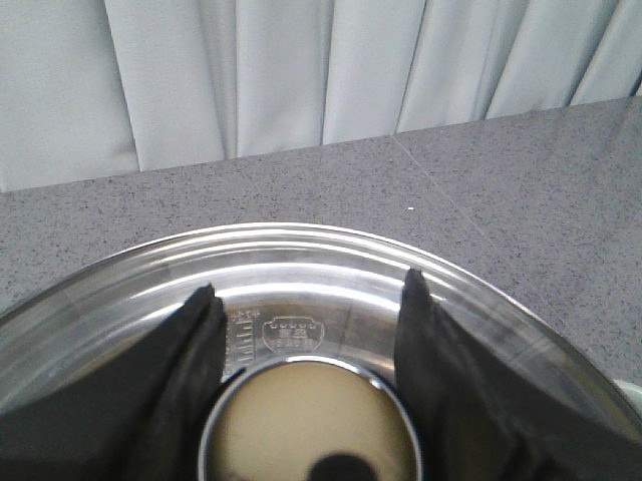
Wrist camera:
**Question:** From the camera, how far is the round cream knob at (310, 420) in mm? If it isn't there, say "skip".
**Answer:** 93mm

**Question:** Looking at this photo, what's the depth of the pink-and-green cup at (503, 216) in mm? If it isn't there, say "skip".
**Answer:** skip

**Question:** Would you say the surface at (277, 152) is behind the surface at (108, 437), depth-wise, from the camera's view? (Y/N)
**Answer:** Y

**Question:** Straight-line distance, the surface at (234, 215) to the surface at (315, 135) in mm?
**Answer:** 150mm

